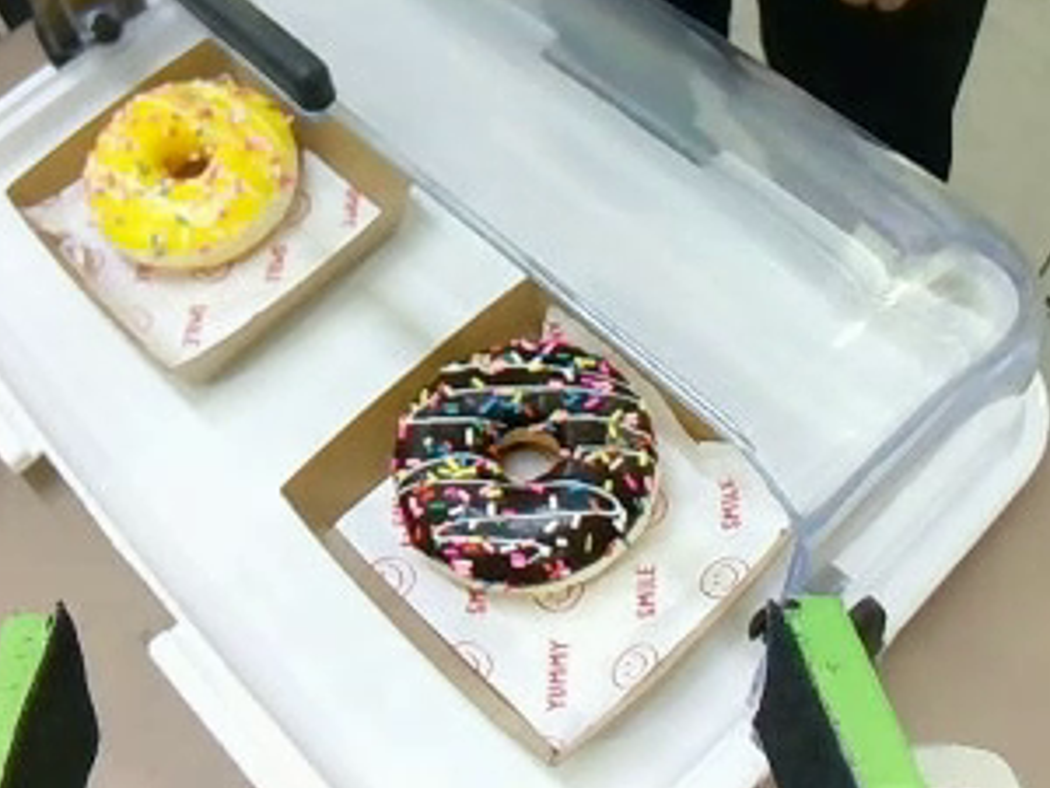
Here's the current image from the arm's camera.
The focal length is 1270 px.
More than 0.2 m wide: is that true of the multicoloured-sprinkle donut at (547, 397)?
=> No.
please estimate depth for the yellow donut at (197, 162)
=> Approx. 0.532 m.
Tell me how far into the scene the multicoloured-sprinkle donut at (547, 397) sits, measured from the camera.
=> Approx. 0.433 m.
